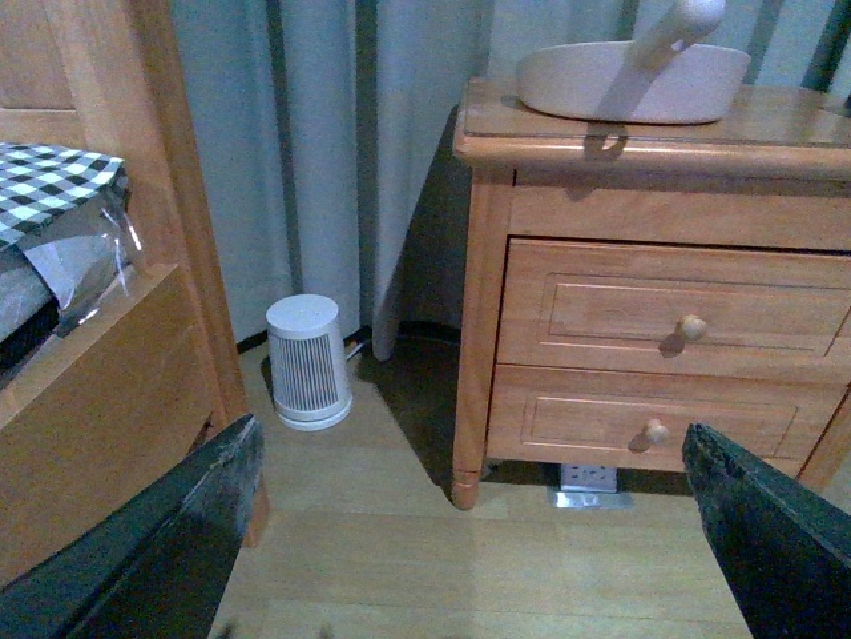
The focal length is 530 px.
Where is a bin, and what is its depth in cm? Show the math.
Location: (310, 361)
Edge pixels: (296, 294), (318, 430)
Apparent size = sqrt((318 - 296)**2 + (430 - 294)**2) = 138 px
Actual size ~ 22.0 cm
Depth = focal length * actual size / apparent size = 530 * 22.0 / 138 = 84.5 cm
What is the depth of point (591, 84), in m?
0.46
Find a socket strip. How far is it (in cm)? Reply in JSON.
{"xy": [588, 482], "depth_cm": 73.6}
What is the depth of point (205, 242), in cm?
48.6
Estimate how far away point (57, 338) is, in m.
0.35
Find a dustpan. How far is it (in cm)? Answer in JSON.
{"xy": [633, 77], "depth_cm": 44.2}
